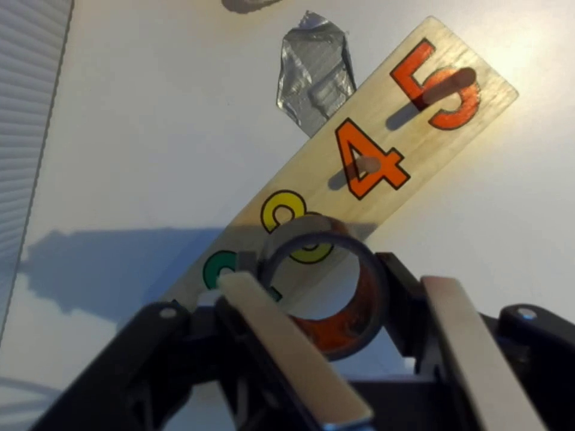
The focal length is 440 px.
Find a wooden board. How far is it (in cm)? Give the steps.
Position in the image: (406, 133)
Opposite edges: (297, 152), (373, 228)
Size in pixels = √((373 - 297)² + (228 - 152)²) = 107 px
True size ≈ 5.4 cm
Distance from the camera = focal length × true size / size in pixels = 440 × 5.4 / 107 = 22.2 cm
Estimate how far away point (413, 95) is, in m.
0.206
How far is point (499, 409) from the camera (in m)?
0.074
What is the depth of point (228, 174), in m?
0.235
